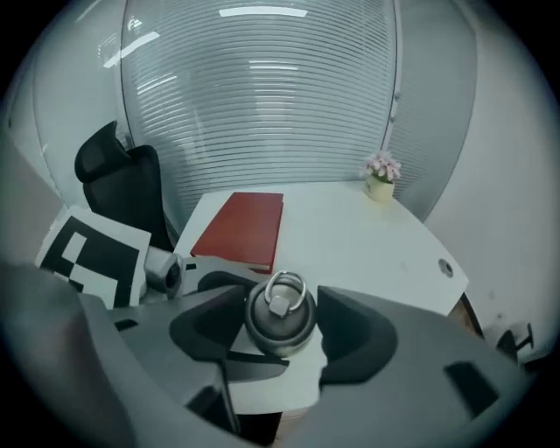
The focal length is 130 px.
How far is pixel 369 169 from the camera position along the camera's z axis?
397 mm

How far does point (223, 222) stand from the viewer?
30.7 cm

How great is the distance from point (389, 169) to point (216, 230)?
1.815 ft

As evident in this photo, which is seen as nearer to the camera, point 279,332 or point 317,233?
point 279,332

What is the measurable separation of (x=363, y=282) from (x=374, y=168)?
1.232 ft

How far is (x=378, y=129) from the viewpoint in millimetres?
443

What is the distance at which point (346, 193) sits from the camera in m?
0.491

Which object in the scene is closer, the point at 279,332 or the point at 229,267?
the point at 279,332

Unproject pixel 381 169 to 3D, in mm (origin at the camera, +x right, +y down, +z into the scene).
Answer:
(345, -180, 365)

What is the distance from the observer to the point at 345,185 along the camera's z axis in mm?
547

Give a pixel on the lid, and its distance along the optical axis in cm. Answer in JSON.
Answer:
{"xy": [281, 316], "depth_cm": 8.1}

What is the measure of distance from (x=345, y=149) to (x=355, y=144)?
0.189 ft

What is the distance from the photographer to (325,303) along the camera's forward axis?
7.9 centimetres

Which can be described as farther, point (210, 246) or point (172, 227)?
point (172, 227)

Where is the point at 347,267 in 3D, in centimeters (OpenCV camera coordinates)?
(14.4, 9.6, 25.5)

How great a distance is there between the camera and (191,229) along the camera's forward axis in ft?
1.115

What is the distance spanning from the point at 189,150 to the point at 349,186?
0.674 meters

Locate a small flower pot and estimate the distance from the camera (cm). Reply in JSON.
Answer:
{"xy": [381, 179], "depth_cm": 41.2}

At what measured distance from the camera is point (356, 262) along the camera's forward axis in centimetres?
26.2
